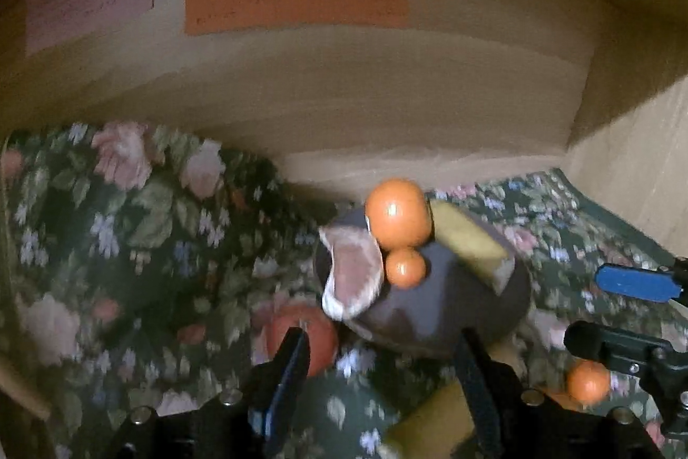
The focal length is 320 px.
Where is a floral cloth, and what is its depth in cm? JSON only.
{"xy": [118, 255], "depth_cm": 16.1}
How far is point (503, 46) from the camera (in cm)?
30.6
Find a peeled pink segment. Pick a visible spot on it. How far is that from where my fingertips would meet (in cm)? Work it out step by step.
Where the fingertips would meet: at (381, 336), depth ≈ 13.1 cm
Peeled pink segment: at (352, 275), depth ≈ 23.5 cm
Ahead = object depth - fingertip depth = 23.5 - 13.1 = 10.4 cm
Right of the fingertips ≈ -2.1 cm
Down from the fingertips ≈ -1.8 cm
Total distance = √(ahead² + right² + down²) = √(10.4² + (-2.1)² + (-1.8)²) = 10.8 cm
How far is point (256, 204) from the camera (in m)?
0.27
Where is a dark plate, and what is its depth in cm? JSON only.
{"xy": [435, 323], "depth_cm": 24.3}
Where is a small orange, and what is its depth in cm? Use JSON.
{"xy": [587, 382], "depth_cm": 18.2}
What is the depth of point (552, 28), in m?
0.30
